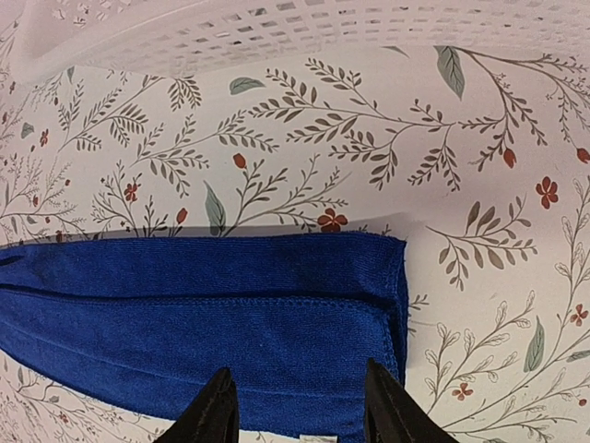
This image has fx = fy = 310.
Input: Does a rightward nudge carry the blue towel near (130, 322) away from the centre or toward the centre of the image?
(A) toward the centre
(B) away from the centre
Output: A
Input: If a spotlight crossed the photo starting at the right edge, would it light the blue towel near (130, 322) after or before lighting the centre?
(A) before
(B) after
Output: B
